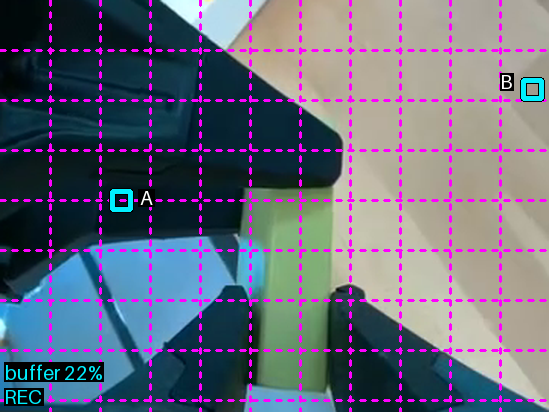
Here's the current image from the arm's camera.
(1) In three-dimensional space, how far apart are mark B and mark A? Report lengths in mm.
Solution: about 278 mm
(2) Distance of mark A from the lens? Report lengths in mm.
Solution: about 133 mm
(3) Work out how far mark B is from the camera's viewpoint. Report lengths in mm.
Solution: about 314 mm
